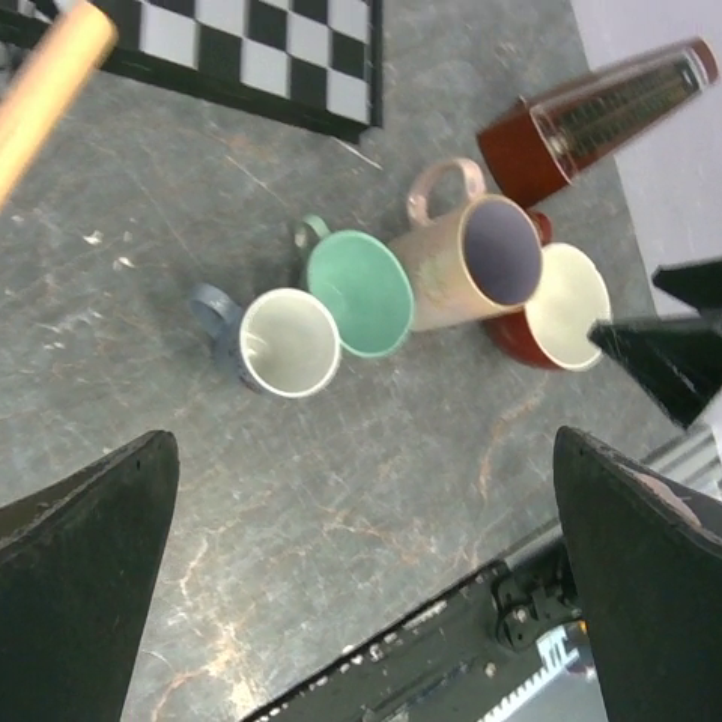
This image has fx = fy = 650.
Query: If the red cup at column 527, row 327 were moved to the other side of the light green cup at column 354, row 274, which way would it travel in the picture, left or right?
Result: left
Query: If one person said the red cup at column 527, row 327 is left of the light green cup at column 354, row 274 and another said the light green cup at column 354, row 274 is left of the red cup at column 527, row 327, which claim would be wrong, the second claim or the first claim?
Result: the first claim
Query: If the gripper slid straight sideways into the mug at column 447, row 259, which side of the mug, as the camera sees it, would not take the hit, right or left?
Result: right
